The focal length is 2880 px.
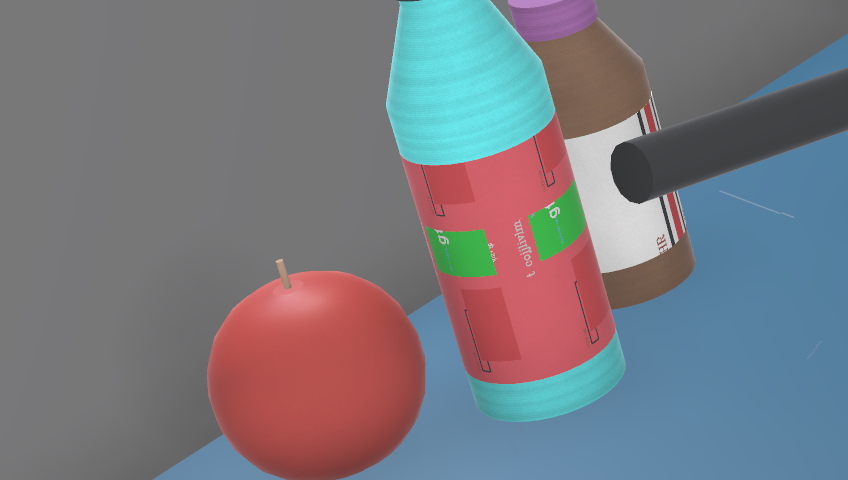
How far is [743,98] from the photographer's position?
3.906 feet

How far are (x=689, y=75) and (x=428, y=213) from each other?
0.783 feet

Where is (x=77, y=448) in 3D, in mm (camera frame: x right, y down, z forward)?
(-120, 72, 999)

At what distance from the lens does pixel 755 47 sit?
46.89 inches

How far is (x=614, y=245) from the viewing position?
3.388 ft

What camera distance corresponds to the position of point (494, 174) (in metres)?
0.945

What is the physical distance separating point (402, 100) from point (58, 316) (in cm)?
14.4

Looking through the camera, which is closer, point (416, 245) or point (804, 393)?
point (804, 393)

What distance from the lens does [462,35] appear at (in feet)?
3.073

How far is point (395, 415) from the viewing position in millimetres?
957

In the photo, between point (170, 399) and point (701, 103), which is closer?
point (170, 399)

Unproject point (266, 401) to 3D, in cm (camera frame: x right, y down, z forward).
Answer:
(-5.2, 5.3, 94.6)

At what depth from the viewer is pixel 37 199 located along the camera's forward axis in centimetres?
97.5

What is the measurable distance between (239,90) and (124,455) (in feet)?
0.443

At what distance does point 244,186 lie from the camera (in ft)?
3.380

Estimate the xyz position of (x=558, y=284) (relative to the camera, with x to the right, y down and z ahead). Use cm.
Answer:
(4.5, 1.5, 96.4)

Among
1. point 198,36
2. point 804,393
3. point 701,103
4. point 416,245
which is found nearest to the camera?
point 804,393

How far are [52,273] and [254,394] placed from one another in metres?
0.088

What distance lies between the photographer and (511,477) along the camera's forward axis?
949 mm

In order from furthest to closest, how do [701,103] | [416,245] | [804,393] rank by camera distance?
[701,103] > [416,245] > [804,393]

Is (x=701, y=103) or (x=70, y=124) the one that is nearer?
(x=70, y=124)

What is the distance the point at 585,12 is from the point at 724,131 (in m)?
0.066
